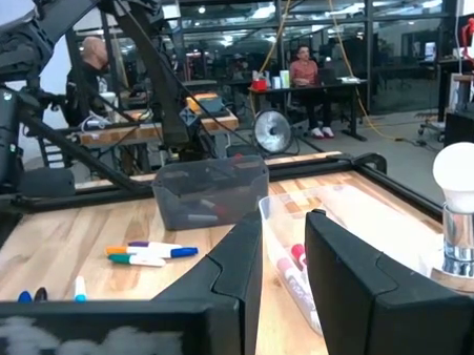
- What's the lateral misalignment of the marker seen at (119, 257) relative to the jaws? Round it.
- 21 cm to the left
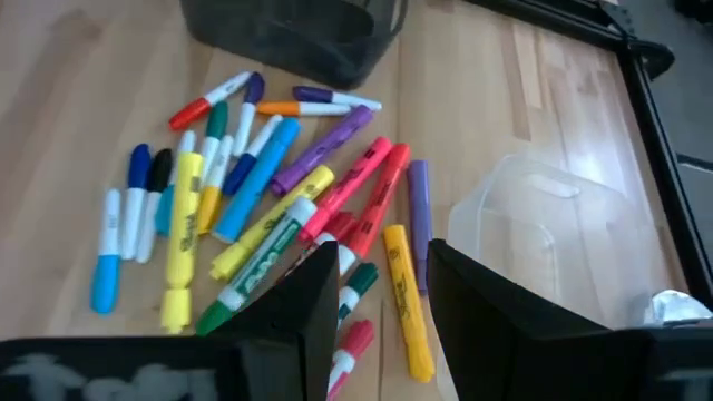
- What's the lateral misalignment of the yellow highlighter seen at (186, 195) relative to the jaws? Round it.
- 13 cm to the left
